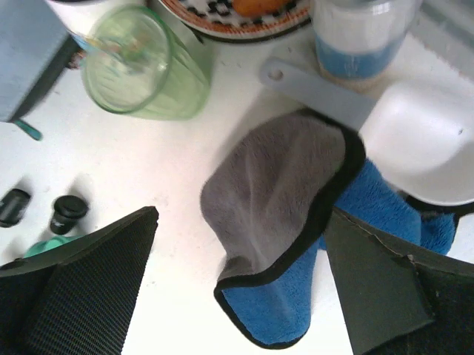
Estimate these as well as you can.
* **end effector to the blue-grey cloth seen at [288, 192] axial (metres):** 0.027
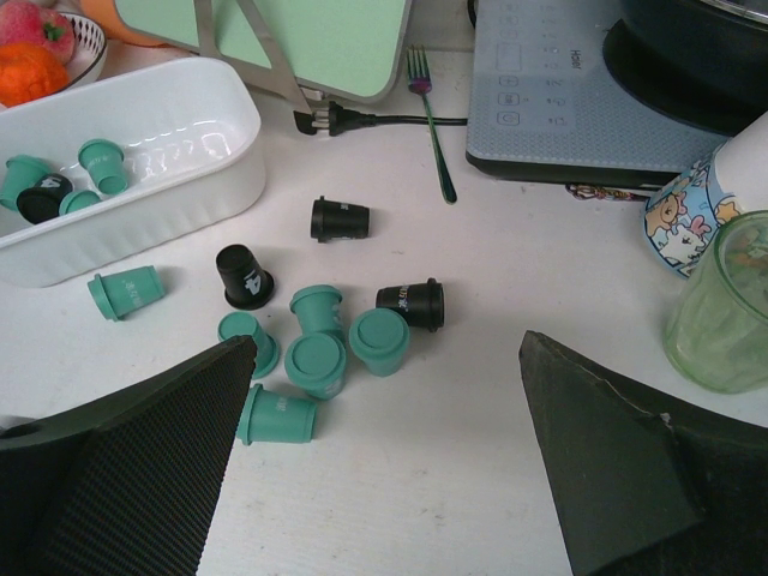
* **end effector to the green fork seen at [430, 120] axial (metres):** 0.330
